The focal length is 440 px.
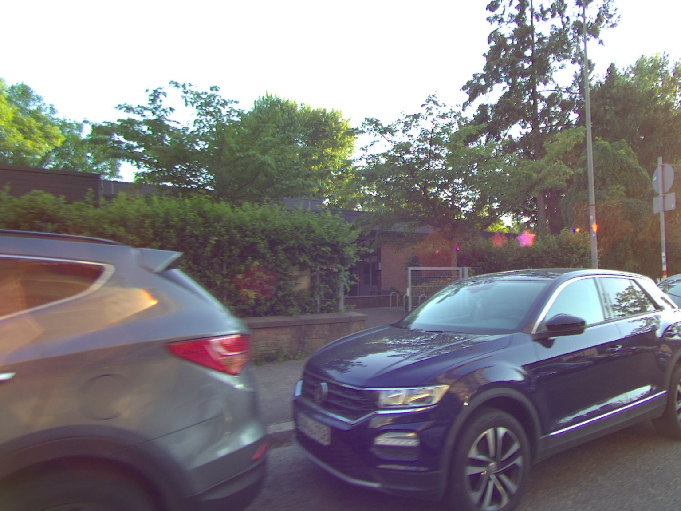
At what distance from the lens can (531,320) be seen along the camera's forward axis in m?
3.07

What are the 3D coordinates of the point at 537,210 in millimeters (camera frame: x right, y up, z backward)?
(11880, 2592, -25532)

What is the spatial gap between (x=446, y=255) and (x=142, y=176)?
10613 mm

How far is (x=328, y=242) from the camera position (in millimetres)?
8275

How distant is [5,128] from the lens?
30.0 metres

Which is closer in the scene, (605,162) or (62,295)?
(62,295)

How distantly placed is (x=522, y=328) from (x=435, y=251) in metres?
13.8

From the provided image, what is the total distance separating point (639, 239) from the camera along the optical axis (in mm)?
15786

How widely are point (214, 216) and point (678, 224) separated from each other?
53.1 ft

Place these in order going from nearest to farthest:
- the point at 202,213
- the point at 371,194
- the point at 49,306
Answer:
the point at 49,306
the point at 202,213
the point at 371,194

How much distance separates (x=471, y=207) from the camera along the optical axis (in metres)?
13.6

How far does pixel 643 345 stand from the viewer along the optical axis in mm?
3558

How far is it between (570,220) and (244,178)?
542 inches

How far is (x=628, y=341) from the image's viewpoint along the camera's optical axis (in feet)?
11.5

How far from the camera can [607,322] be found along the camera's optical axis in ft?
11.5

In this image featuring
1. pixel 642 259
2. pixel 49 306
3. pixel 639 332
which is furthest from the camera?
pixel 642 259

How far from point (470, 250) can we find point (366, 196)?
4.29 meters

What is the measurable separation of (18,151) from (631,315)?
34.4m

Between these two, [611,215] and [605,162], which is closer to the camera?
[611,215]

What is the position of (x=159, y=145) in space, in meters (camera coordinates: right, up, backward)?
(-3.43, 2.01, -8.60)

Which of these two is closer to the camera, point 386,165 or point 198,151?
point 198,151

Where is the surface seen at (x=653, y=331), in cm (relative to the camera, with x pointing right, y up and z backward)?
(283, -66, -376)

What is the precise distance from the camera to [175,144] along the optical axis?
29.9ft
